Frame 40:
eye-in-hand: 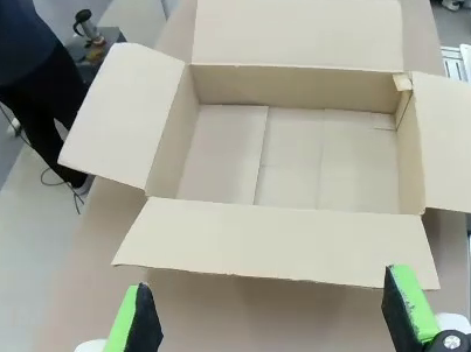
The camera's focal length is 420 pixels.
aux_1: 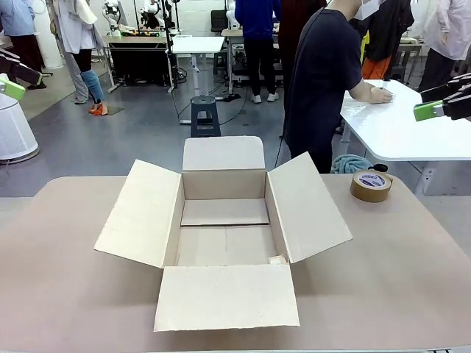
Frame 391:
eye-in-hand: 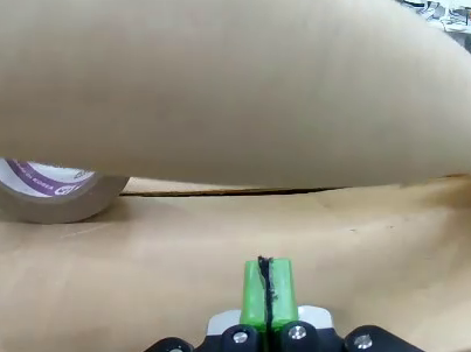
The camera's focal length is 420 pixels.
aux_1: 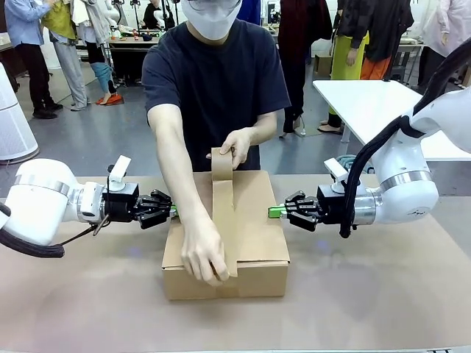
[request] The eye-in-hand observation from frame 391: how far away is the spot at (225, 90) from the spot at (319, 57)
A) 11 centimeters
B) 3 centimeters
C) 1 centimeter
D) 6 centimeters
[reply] B
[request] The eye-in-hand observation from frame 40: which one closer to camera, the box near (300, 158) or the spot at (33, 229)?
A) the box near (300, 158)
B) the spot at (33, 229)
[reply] A
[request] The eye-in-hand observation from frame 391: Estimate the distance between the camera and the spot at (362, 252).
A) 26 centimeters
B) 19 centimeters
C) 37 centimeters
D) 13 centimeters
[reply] B
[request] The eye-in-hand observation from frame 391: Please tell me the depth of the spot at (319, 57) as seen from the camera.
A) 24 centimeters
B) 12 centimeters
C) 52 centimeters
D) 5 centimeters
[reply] B
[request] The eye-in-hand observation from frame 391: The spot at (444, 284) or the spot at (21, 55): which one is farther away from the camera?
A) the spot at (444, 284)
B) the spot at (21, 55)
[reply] A
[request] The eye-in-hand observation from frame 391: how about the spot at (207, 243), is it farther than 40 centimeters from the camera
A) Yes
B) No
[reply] B
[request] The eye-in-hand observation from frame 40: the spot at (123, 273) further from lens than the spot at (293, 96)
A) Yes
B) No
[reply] B
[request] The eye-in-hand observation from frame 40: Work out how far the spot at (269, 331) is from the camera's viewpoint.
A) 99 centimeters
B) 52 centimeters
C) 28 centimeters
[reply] B
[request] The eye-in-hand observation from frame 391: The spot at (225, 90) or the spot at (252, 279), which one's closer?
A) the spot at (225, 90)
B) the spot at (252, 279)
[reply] A
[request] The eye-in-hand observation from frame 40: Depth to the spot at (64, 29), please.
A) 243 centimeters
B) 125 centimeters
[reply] A
